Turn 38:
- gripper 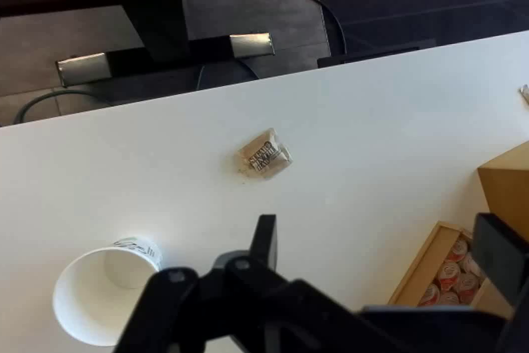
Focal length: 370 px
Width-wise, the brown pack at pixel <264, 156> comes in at 0.06m.
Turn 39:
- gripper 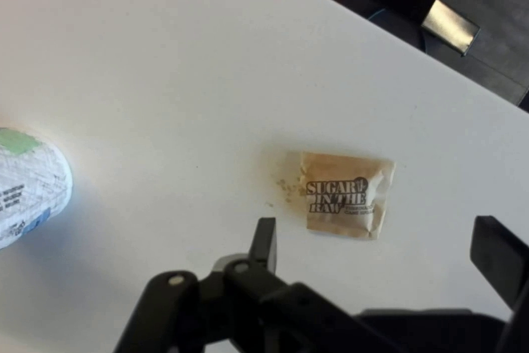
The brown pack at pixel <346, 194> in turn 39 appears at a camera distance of 0.21m.
